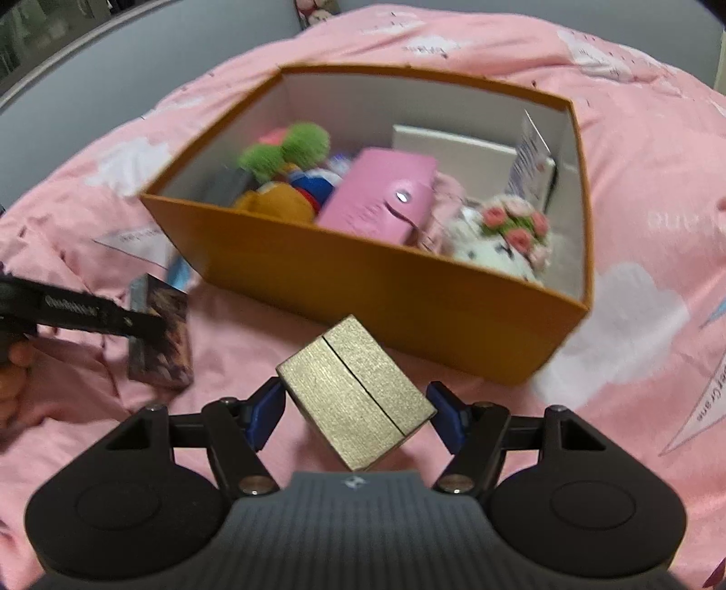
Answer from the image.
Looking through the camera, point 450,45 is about 0.517 m away.
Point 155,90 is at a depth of 1.115 m.
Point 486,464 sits 0.065 m from the camera.
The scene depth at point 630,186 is 0.215 m.
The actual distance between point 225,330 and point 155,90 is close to 1.533 m.
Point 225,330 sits 0.274 m from the camera.
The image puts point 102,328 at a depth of 0.162 m.
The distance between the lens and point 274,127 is 0.331 m.
